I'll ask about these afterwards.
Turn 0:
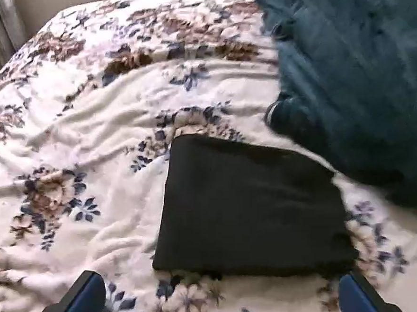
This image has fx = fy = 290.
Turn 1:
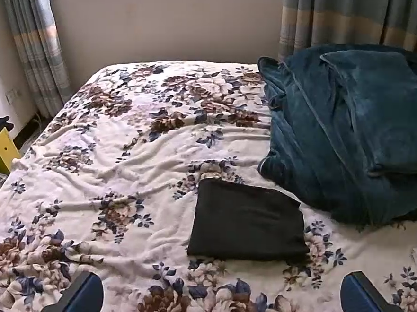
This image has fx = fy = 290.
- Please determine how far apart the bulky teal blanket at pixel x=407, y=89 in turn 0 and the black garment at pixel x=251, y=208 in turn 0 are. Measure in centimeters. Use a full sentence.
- The black garment at pixel x=251, y=208 in turn 0 lies at a distance from the bulky teal blanket at pixel x=407, y=89 in turn 0 of about 37.9 centimetres.
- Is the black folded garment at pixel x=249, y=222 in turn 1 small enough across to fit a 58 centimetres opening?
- yes
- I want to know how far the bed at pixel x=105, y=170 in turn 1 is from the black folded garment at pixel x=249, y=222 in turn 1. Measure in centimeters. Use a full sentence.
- The distance separating the bed at pixel x=105, y=170 in turn 1 and the black folded garment at pixel x=249, y=222 in turn 1 is roughly 51.1 centimetres.
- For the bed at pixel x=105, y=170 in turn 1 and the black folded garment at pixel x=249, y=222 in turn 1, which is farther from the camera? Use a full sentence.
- Seen from the camera, of the bed at pixel x=105, y=170 in turn 1 and the black folded garment at pixel x=249, y=222 in turn 1 the further one is the bed.
